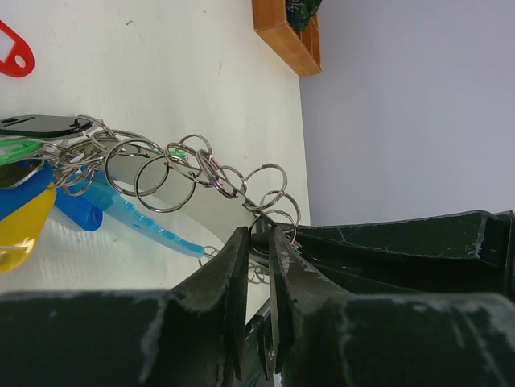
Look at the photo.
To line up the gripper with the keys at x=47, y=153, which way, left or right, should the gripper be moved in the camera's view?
left

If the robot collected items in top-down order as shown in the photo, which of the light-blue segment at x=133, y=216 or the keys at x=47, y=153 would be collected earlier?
the keys

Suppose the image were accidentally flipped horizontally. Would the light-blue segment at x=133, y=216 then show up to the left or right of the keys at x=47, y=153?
left

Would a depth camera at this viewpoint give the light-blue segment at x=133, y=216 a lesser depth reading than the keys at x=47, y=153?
no

